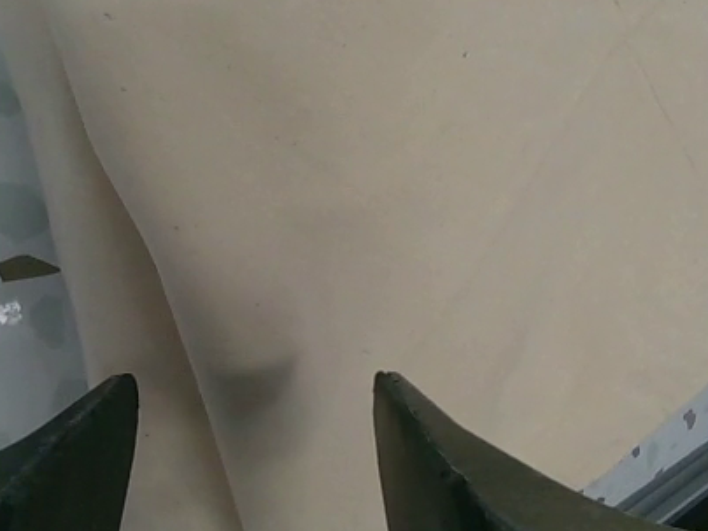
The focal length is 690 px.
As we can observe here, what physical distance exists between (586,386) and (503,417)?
0.045 meters

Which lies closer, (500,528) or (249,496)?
(500,528)

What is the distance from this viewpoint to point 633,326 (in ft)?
0.890

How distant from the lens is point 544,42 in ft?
0.661

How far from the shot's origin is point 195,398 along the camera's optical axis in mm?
165

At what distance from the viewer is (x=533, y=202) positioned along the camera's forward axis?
22.0 centimetres

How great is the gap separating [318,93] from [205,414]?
0.082 meters

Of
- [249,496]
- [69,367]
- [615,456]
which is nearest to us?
[249,496]

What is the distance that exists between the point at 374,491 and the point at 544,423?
3.80 inches

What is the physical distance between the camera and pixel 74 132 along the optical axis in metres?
0.144

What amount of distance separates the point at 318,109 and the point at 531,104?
0.252ft

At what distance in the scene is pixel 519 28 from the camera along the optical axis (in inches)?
7.67

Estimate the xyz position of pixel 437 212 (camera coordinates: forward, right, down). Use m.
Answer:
(0.193, 0.023, -0.015)

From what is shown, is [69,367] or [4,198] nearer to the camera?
[4,198]

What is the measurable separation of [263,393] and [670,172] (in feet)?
0.576

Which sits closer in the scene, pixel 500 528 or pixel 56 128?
pixel 500 528

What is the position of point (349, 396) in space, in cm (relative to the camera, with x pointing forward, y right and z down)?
(18.5, -0.2, 3.5)

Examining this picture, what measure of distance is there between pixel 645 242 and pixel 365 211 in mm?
133

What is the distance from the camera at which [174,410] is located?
0.165m

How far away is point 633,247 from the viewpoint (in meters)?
0.257

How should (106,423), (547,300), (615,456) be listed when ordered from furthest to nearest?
(615,456) > (547,300) > (106,423)

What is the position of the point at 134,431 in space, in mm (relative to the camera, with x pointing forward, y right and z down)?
(138, -46, 34)

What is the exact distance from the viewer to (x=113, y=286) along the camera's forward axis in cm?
15.5
